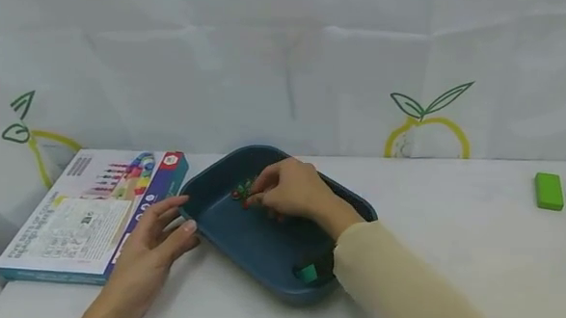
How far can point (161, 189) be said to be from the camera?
0.647 meters

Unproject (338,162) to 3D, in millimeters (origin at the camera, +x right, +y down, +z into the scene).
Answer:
(90, 6, 712)

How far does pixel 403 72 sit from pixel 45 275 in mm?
517

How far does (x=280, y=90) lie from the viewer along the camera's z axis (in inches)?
24.55

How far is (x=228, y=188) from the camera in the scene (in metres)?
0.664

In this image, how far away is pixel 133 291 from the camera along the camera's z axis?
494mm

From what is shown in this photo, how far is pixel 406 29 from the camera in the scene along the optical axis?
50.2 centimetres

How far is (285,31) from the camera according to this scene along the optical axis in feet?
1.806

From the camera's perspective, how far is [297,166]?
1.866ft

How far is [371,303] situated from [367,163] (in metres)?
0.339

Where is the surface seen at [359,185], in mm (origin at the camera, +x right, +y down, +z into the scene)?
(117, 44, 677)

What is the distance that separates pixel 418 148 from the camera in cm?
66.4

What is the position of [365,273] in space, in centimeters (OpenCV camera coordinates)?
(7.4, 11.3, 40.5)

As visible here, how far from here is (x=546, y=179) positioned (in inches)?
23.94
